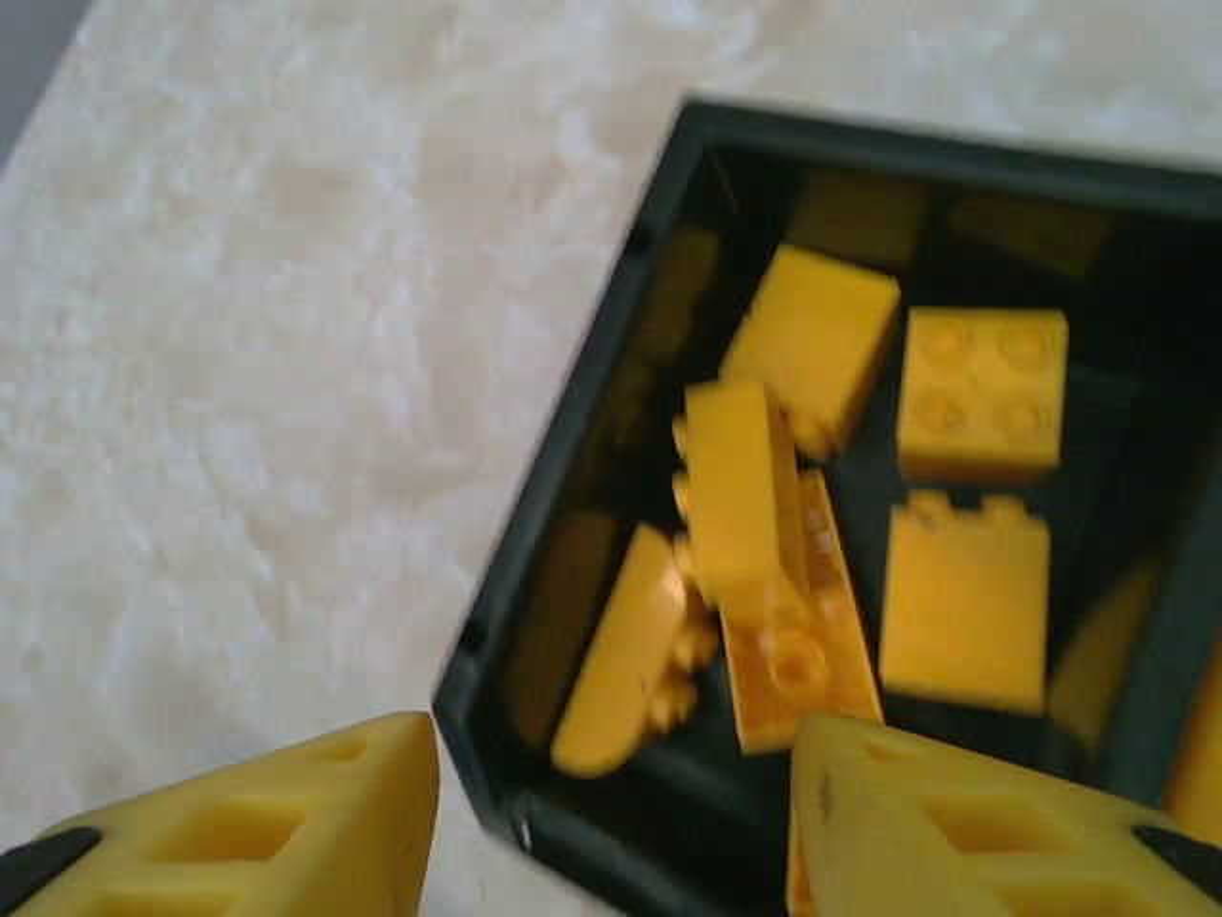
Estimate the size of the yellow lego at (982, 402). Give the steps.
Physical span ≈ 3.8 cm
Edges: (980, 478), (985, 308)
Span in the image = √((985 - 980)² + (478 - 308)²) = 170 px
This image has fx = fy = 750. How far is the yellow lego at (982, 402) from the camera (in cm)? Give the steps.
Depth = focal length · physical span / span in the image = 750 · 3.8 / 170 = 16.8 cm
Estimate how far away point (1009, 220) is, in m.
0.145
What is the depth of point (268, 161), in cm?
32.5
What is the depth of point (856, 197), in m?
0.158
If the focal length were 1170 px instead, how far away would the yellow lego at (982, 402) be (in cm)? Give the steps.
Depth = focal length · physical span / span in the image = 1170 · 3.8 / 170 = 26.2 cm
